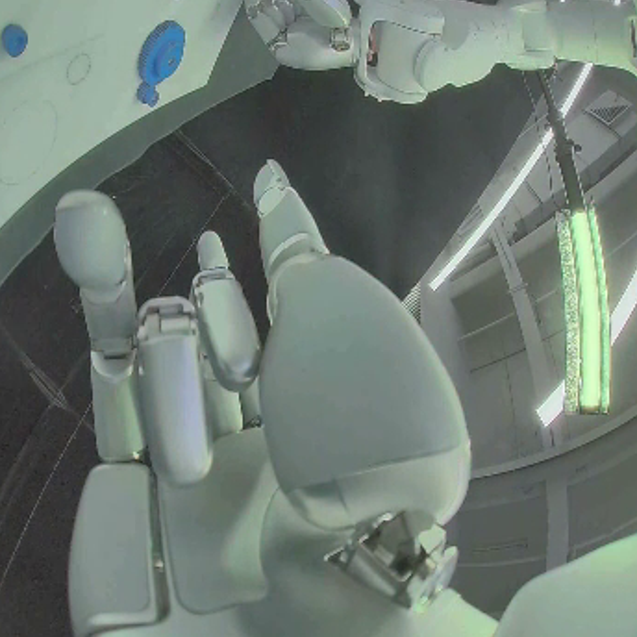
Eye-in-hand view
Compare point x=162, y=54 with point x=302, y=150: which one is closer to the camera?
Point x=162, y=54, it seems.
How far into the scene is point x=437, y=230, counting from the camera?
That's 1.207 m.
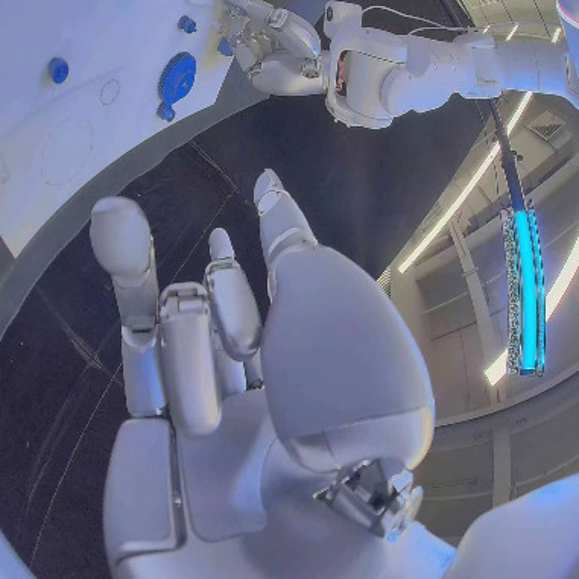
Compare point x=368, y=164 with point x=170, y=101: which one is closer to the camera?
Point x=170, y=101, it seems.
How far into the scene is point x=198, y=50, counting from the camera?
That's 0.179 m.
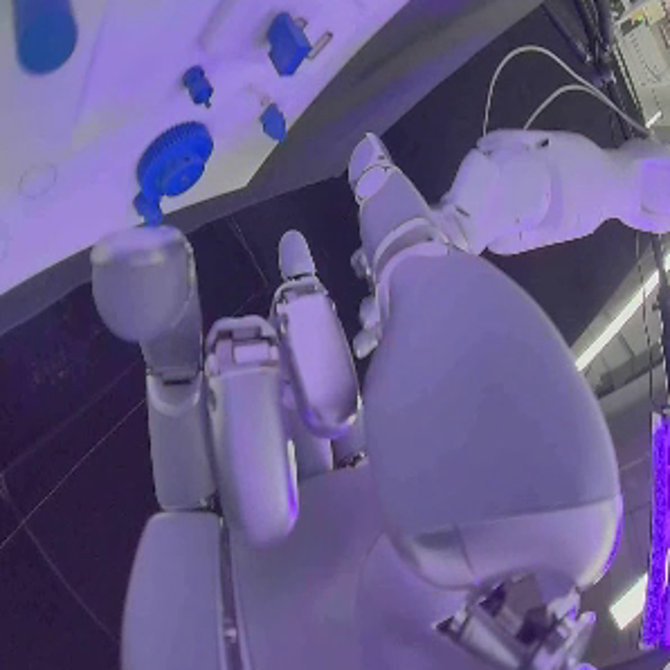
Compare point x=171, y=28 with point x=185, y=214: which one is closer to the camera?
Point x=171, y=28, it seems.
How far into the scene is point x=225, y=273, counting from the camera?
That's 0.945 m.
